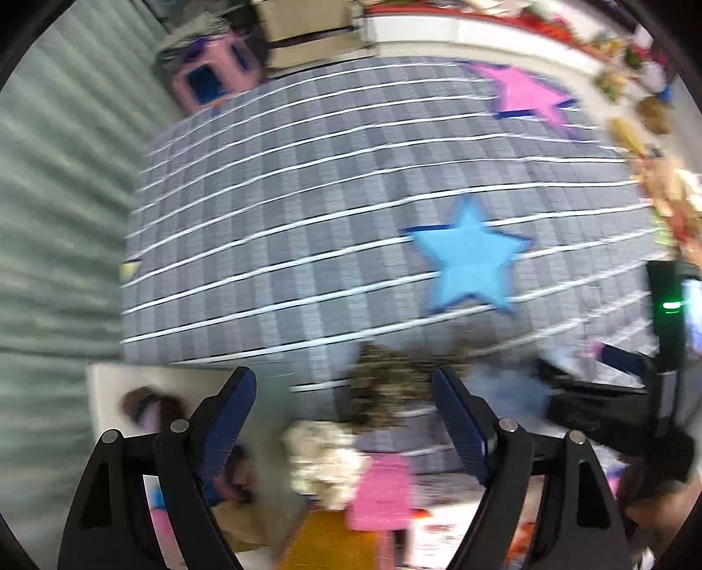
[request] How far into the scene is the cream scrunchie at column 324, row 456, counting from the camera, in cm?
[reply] 18.0
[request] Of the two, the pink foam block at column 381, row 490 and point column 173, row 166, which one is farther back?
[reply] point column 173, row 166
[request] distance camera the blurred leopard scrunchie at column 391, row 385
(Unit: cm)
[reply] 17.7
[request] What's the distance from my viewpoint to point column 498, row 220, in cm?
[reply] 23.5
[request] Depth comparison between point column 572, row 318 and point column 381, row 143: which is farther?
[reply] point column 381, row 143
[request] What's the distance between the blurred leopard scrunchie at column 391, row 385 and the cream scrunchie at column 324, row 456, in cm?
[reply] 7.6
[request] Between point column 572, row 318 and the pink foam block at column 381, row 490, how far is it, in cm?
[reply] 24.5
